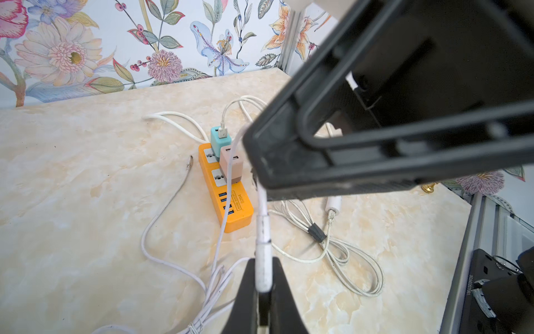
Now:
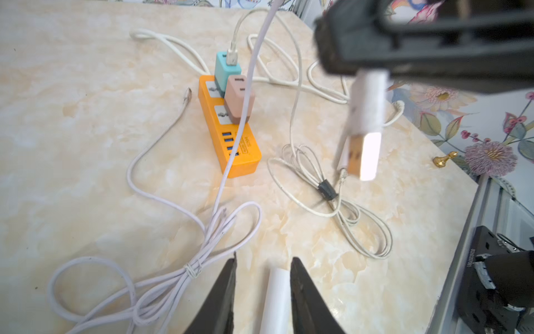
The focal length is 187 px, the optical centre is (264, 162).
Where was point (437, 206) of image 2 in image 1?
[429, 234]
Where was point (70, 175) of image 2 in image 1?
[96, 249]
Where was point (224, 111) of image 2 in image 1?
[219, 174]
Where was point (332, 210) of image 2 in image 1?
[322, 252]
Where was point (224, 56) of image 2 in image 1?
[217, 130]
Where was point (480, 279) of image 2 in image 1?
[480, 308]
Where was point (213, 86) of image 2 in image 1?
[210, 152]
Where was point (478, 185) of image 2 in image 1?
[471, 206]
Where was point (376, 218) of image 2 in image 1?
[367, 254]
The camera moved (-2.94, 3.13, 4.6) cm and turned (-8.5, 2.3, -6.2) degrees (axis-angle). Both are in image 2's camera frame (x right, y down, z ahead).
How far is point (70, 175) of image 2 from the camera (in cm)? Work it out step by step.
Same point in image 1: (96, 249)
Lens distortion: small, but non-square pixels can throw off triangulation
Depth by eye: about 19.6 cm
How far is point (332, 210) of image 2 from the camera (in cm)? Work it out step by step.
Same point in image 1: (322, 252)
Lens distortion: small, but non-square pixels can throw off triangulation
Depth by eye: about 27.7 cm
